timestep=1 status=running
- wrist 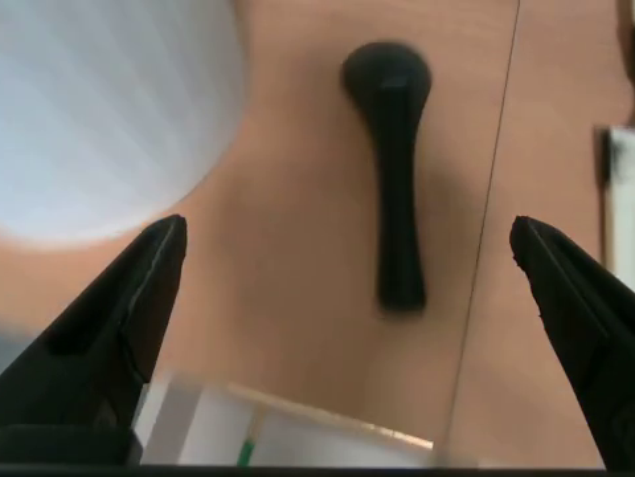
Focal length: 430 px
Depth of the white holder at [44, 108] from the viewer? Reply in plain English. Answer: Depth: 126 mm.
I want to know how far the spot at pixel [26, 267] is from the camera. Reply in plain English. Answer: Somewhere near 212 mm.
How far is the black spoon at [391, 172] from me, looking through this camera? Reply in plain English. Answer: Around 212 mm.
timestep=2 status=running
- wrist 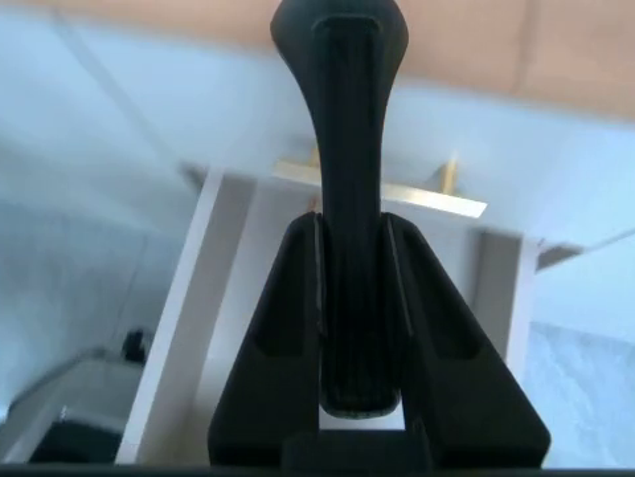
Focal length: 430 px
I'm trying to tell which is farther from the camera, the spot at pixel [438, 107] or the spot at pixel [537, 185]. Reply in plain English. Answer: That's the spot at pixel [537, 185].
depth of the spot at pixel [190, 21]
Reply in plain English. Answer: Roughly 203 mm from the viewpoint.
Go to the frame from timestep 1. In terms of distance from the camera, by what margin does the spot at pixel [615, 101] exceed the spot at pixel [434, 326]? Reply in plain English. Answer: Estimated 49 mm.
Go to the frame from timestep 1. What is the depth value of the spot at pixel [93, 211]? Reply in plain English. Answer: Estimated at 186 mm.
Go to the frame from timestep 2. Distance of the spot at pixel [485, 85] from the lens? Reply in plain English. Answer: Roughly 204 mm from the viewpoint.
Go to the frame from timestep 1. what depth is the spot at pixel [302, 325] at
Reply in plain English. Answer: Roughly 203 mm from the viewpoint.
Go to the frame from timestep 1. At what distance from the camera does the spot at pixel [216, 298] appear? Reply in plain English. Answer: Maybe 207 mm.
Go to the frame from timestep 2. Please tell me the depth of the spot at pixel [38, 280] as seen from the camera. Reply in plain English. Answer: 981 mm, roughly.
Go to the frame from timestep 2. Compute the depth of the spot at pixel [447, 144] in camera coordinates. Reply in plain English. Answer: That's 290 mm.
